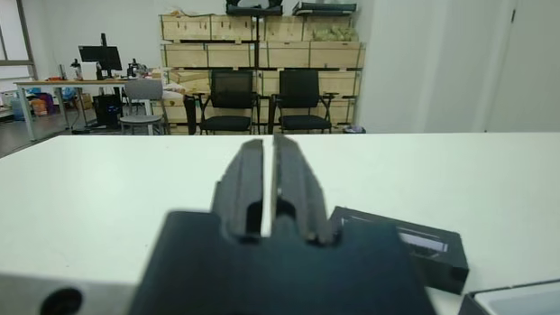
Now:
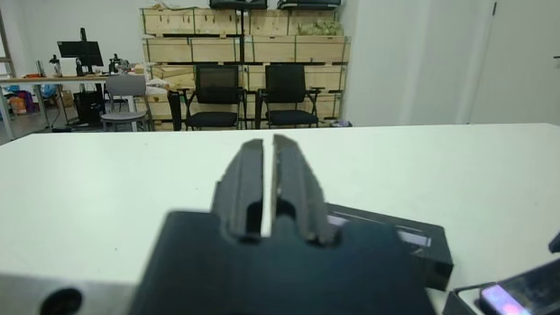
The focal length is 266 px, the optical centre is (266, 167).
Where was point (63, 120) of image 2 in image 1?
[82, 122]
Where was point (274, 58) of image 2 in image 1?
[288, 63]
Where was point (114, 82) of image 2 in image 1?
[132, 86]
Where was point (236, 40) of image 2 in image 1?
[251, 46]
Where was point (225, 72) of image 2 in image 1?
[240, 77]
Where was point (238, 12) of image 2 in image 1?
[254, 18]
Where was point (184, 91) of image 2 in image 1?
[199, 96]
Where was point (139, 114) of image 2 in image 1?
[155, 117]
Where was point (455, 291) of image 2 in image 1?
[471, 294]
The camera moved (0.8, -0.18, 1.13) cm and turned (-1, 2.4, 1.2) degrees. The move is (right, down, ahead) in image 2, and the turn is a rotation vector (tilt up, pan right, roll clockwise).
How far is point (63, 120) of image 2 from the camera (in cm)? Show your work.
In image 1: (82, 122)
Lens distortion: small
Corrected for the turn = (82, 122) rotated by (1, -2.4, -1.2) degrees = (63, 120)
Disparity in x = 63 − 63 = 0 px, too small to triangulate
Depth ≈ 325.9 cm
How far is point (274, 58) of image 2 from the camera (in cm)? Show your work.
In image 1: (288, 63)
Lens distortion: small
Corrected for the turn = (288, 63) rotated by (1, -2.4, -1.2) degrees = (275, 58)
Disparity in x = 275 − 274 = 1 px, too small to triangulate
Depth ≈ 258.0 cm
